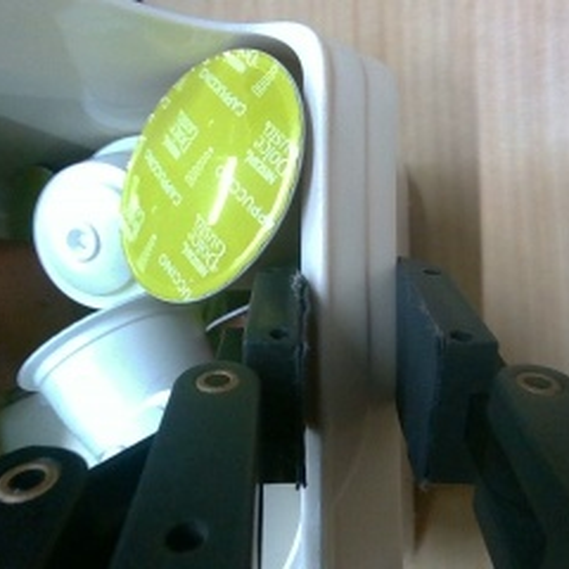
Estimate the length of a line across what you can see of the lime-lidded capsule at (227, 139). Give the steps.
True size ≈ 4.7 cm
Edges: (161, 299), (264, 52)
Size in the image = √((264 - 161)² + (299 - 52)²) = 268 px
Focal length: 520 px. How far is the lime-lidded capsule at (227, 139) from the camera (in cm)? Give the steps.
Depth = focal length · true size / size in the image = 520 · 4.7 / 268 = 9.1 cm
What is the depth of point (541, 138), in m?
0.122
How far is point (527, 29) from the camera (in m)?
0.127
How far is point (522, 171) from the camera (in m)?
0.126
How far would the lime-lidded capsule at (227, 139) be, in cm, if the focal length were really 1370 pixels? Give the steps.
Depth = focal length · true size / size in the image = 1370 · 4.7 / 268 = 24.0 cm
